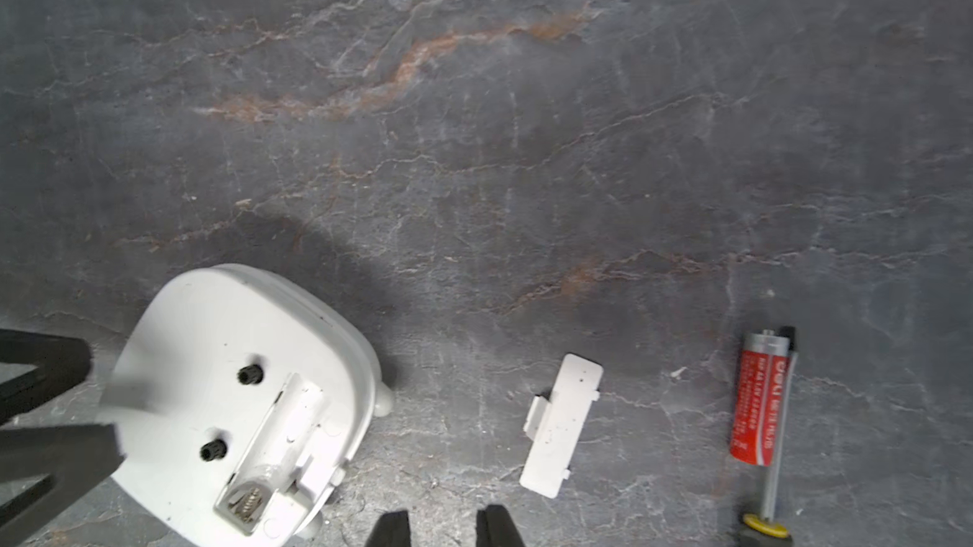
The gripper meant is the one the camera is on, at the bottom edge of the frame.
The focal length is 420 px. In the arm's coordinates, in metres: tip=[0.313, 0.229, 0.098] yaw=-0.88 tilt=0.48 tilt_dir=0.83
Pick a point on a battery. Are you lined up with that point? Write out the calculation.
Battery: pixel (764, 347)
Where the gripper would land: (460, 431)
Gap right in the image ~ 0.119 m
Gap up in the image ~ 0.037 m
Image right, in the arm's axes = (cos(yaw), sin(yaw)) = (cos(-0.88), sin(-0.88)) = (0.637, -0.771)
Image up, in the arm's axes = (-sin(yaw), cos(yaw)) = (0.771, 0.637)
Move = gap right * image right + gap up * image up = 0.119 * (0.637, -0.771) + 0.037 * (0.771, 0.637) = (0.104, -0.068) m
Target = tip + move = (0.313, 0.229) + (0.104, -0.068) = (0.417, 0.161) m
Distance to move = sqrt(0.104**2 + (-0.068)**2) = 0.124 m
Lined up (within 0.02 m)? 0.124 >= 0.02, so no
